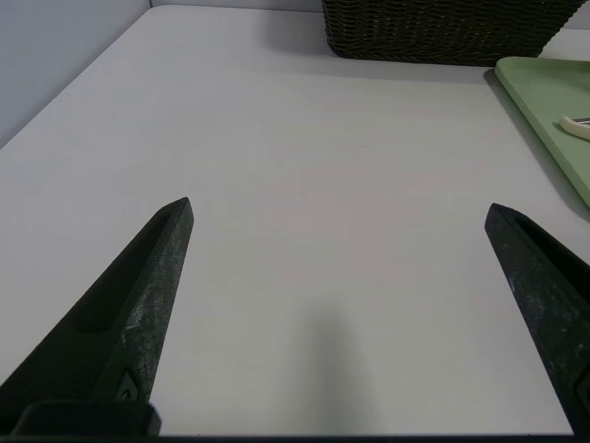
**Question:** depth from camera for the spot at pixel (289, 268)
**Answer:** It's roughly 224 millimeters from the lens.

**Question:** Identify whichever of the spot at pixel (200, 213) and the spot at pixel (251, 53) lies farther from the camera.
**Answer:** The more distant is the spot at pixel (251, 53).

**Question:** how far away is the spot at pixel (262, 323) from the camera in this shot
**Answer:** Around 198 millimeters.

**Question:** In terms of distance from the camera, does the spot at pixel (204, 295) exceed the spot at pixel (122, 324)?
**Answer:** yes

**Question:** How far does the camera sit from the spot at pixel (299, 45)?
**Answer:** It's roughly 469 millimeters from the lens.

